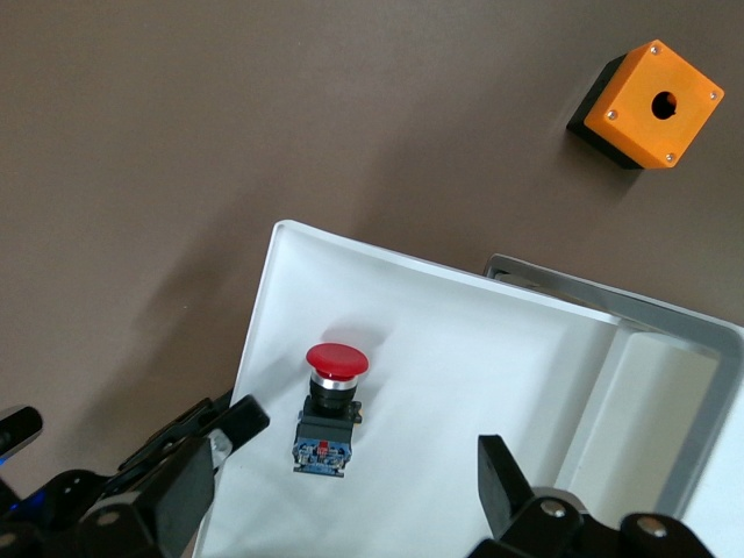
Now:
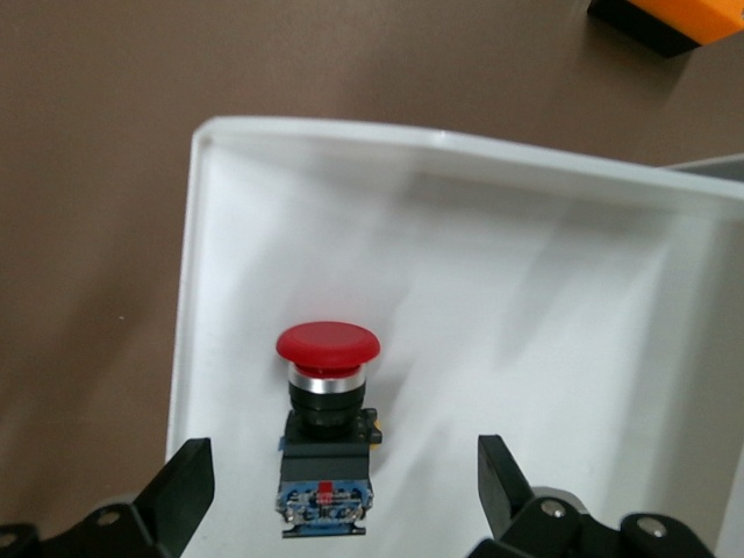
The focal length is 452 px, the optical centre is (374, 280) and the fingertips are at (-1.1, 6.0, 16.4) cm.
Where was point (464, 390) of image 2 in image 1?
[420, 398]
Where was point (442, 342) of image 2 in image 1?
[410, 365]
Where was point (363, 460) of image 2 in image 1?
[348, 432]
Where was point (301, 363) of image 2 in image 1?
[319, 369]
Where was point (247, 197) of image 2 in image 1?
[302, 262]
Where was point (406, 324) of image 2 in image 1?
[388, 351]
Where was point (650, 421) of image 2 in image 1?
[541, 441]
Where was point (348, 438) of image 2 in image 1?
[341, 417]
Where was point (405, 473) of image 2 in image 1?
[375, 446]
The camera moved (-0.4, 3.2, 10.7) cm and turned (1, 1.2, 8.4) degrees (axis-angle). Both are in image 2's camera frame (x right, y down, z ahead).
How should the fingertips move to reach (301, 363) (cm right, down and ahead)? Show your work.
Match in image 1: (319, 369)
Lens distortion: small
Without the rotation = (319, 369) rotated by (-1, -1.2, -8.4) degrees = (323, 385)
Shift in x = 323 - 301 = 22 px
Pixels from centre = 323 - 374 = -51 px
Depth = (focal length * move right - pixels from centre * move ahead) / shift = (452 * (-0.4) - (-51) * 10.7) / 22 = (-180.8 - (-545.7)) / 22 = 364.9 / 22 = 16.6 cm
Right of the camera = (x - centre x) * depth / focal length = (301 - 374) * 16.6 / 452 = -2.7 cm
Down from the camera = (y - centre y) * depth / focal length = (363 - 280) * 16.6 / 452 = 3.0 cm
From the fingertips = (right, down, depth) - fingertips = (-2.7, 3.0, 16.6) - (-1.1, 6.0, 16.4) = (-1.6, -3.0, 0.2) cm
If I closed now, would that point be between the fingertips? no
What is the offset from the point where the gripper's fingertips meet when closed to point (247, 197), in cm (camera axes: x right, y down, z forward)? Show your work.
Match in image 1: (302, 262)
Lens distortion: small
Without the rotation = (302, 262) rotated by (-1, -1.2, -8.4) degrees = (291, 281)
Shift in y = 281 - 197 = 84 px
Pixels from centre = 281 - 280 = 1 px
Depth = (focal length * move down - pixels from centre * move ahead) / shift = (452 * 3.2 - 1 * 10.7) / 84 = (1446.4 - 10.7) / 84 = 1435.7 / 84 = 17.1 cm
Right of the camera = (x - centre x) * depth / focal length = (247 - 374) * 17.1 / 452 = -4.8 cm
Down from the camera = (y - centre y) * depth / focal length = (197 - 280) * 17.1 / 452 = -3.1 cm
From the fingertips = (right, down, depth) - fingertips = (-4.8, -3.1, 17.1) - (-1.1, 6.0, 16.4) = (-3.7, -9.1, 0.7) cm
If I closed now, would that point be between the fingertips? no
